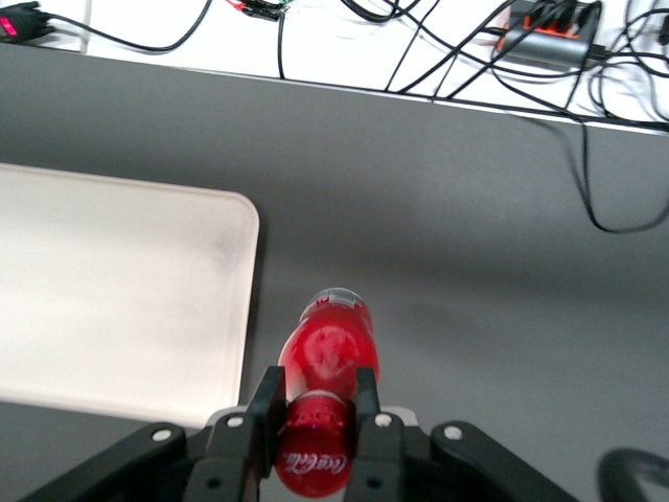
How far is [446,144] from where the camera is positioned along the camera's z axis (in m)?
0.45

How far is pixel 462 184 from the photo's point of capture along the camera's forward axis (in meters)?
0.45

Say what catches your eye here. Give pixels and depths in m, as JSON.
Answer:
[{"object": "bottle", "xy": [326, 366], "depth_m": 0.162}]

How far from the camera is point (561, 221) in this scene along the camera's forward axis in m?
0.45

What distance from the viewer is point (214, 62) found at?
1.522 feet

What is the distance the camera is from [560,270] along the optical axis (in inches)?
17.84

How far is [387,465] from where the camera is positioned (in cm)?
8.2

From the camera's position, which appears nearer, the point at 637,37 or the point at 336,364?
the point at 336,364

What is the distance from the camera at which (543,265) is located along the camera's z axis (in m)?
0.45

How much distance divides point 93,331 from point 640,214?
64.1cm

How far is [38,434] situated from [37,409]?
1.16 inches

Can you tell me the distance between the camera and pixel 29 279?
0.47 meters

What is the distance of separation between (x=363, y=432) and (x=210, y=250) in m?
0.39

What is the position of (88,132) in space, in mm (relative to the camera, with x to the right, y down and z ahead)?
(-290, -138, 461)

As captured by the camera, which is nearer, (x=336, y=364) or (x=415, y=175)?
(x=336, y=364)

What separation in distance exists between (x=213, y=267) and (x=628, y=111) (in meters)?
0.50

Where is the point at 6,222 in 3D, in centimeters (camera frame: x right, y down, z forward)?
(-38.8, -3.4, 46.6)

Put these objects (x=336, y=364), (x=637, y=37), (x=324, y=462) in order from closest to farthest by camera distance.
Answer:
(x=324, y=462) → (x=336, y=364) → (x=637, y=37)
